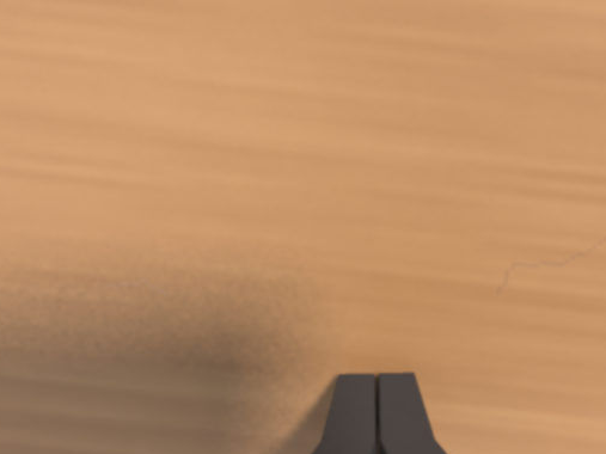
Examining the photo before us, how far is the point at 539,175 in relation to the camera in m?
0.114

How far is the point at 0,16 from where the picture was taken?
0.115m

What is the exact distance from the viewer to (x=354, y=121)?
0.115m

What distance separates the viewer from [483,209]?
11.7 centimetres

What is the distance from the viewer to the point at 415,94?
112 mm
